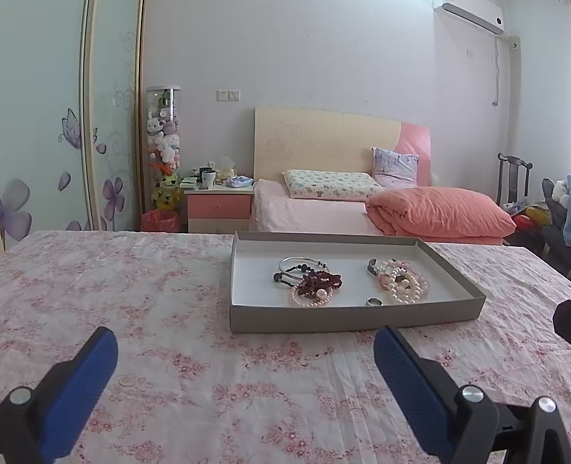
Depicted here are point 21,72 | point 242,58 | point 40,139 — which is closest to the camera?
point 21,72

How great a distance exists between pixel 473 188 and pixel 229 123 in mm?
2396

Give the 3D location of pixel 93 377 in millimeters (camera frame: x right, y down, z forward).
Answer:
(-58, 45, 75)

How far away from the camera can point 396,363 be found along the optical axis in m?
0.09

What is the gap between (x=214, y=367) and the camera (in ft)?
0.85

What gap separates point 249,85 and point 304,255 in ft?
6.66

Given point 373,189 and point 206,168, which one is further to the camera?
point 206,168

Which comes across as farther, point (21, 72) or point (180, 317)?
point (21, 72)

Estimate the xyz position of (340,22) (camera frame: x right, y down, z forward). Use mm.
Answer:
(485, -1662, 2055)

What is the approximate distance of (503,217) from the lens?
1.29 m

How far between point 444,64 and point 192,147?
7.703 ft

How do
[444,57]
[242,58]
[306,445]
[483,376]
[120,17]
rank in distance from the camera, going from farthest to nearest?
[444,57], [242,58], [120,17], [483,376], [306,445]

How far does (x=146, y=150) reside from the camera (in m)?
2.19

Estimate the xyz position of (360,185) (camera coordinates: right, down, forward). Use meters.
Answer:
(0.511, -0.311, 2.051)

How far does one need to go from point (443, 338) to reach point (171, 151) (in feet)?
6.92

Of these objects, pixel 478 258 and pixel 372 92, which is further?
pixel 372 92

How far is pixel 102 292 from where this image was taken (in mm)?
342

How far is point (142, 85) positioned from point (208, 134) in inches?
26.14

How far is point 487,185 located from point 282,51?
2366mm

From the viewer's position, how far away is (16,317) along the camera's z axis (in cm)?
25.7

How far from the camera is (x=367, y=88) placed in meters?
2.27

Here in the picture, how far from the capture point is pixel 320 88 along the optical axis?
2230 millimetres

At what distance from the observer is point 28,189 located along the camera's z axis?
0.88 metres
